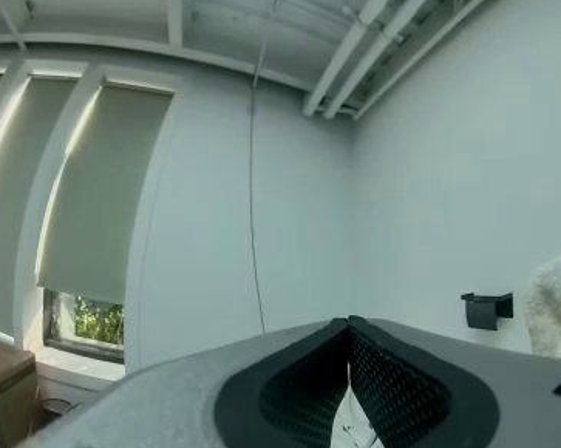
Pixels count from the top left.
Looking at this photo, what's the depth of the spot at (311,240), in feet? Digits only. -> 5.4
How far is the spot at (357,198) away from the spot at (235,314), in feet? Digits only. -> 3.9
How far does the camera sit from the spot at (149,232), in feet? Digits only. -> 4.8
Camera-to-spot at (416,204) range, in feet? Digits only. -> 3.6
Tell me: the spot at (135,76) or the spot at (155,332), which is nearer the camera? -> spot at (155,332)
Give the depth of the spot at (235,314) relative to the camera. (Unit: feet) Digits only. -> 4.9
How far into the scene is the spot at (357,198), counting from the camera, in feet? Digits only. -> 5.7
